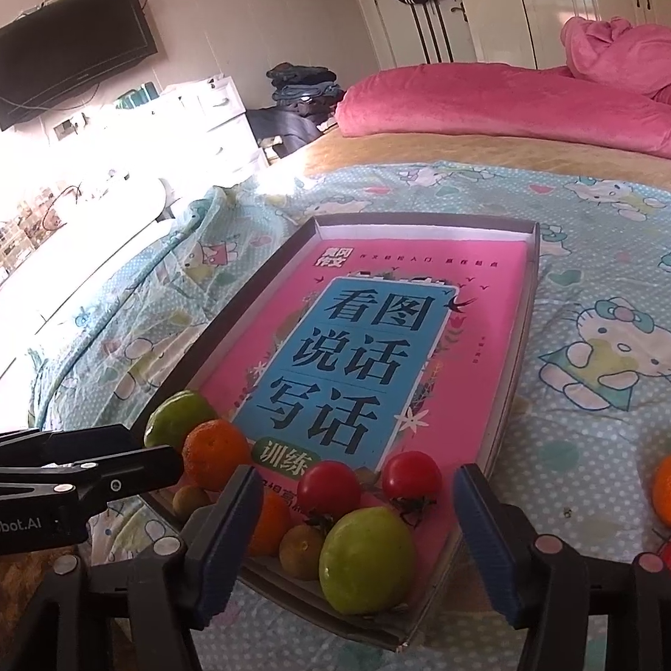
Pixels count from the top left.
(1) Determine whether the orange near (214,449) must move left or right to become horizontally centred in the image.
Solution: Right.
(2) Assess: is the red tomato near (329,487) narrow enough for a finger spread of 2 inches? Return a boolean.
Solution: True
(3) Compared with the red tomato near (329,487), is the orange near (214,449) further right or left in the photo?
Solution: Left.
